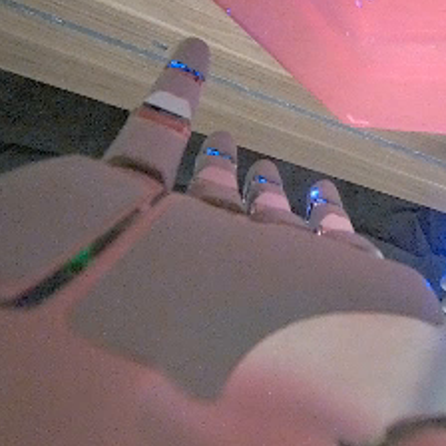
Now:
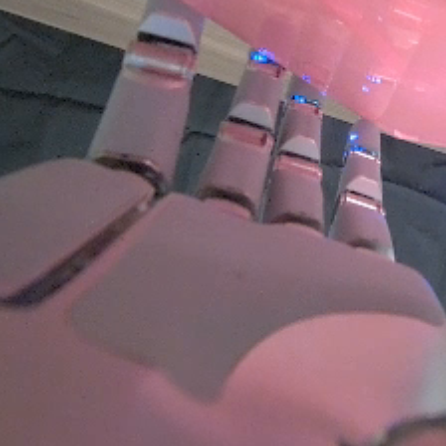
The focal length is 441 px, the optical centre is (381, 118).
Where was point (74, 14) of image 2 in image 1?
[28, 58]
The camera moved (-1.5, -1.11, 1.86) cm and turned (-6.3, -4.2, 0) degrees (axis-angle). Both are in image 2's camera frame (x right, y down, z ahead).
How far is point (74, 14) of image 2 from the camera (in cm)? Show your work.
In image 1: (28, 58)
Lens distortion: small, but non-square pixels can throw off triangulation
Depth by eye ≈ 48.2 cm
